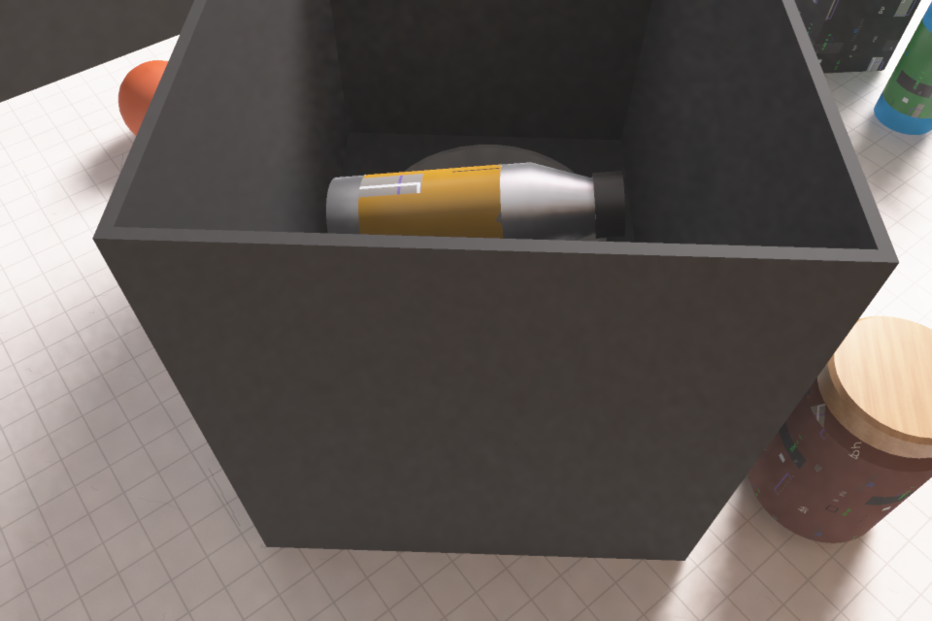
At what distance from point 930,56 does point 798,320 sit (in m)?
0.405

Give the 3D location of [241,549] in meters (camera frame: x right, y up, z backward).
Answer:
(-0.107, -0.114, -0.367)

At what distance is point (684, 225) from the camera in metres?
0.369

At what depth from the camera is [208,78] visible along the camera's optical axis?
0.846 ft

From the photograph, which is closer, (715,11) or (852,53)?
(715,11)

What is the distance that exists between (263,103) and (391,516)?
0.185 meters

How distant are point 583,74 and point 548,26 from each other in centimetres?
4.3

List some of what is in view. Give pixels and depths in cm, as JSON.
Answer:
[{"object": "jar", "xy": [853, 436], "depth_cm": 30.6}]

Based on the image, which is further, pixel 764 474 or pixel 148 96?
pixel 148 96

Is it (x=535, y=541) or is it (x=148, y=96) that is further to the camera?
(x=148, y=96)

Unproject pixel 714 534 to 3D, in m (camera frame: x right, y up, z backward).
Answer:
(0.121, -0.109, -0.374)

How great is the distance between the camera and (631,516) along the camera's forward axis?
0.324 m

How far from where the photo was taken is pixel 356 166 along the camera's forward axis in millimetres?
521

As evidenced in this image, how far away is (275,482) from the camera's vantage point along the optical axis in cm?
30.7

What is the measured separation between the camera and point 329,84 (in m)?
0.467

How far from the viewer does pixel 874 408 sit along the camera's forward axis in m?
0.296

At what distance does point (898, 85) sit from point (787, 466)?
1.099 feet

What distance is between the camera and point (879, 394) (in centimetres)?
30.0
